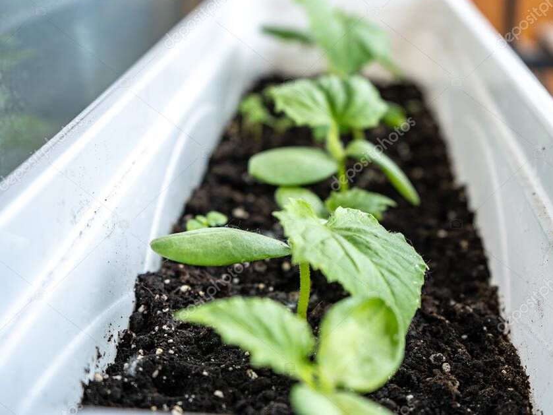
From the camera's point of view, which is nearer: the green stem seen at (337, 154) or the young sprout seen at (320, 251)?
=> young sprout
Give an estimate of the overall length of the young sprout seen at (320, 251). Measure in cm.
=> 8.8
